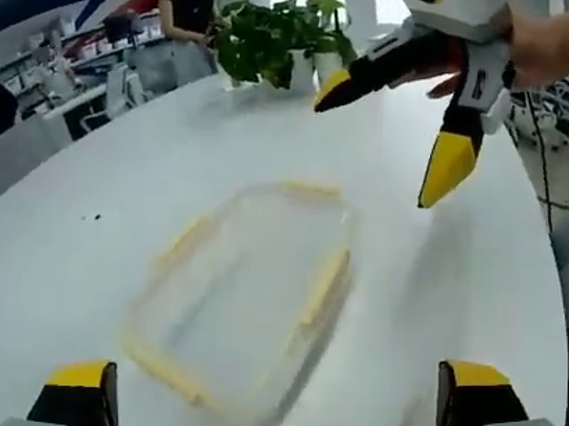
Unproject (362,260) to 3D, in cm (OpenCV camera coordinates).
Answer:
(7.3, 4.4, 26.7)

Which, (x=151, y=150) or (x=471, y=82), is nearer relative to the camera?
(x=471, y=82)

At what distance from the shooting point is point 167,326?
0.228m

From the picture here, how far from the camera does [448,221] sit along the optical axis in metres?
0.295

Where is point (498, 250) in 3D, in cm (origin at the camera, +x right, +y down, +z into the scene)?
(22.6, 3.6, 24.8)

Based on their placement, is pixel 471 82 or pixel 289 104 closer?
pixel 471 82

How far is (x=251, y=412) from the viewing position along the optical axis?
16.4 cm

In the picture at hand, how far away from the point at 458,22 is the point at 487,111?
2.81 inches

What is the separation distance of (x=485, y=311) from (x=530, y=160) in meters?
2.952

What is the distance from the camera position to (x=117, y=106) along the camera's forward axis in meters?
2.543

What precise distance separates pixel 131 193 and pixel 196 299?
269mm

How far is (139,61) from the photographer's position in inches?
99.98

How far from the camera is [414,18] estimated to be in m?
0.194

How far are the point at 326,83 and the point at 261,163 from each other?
0.697ft

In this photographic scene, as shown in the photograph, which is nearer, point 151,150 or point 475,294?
point 475,294

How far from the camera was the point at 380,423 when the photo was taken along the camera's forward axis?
14.7 centimetres

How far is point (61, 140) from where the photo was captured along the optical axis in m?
2.181
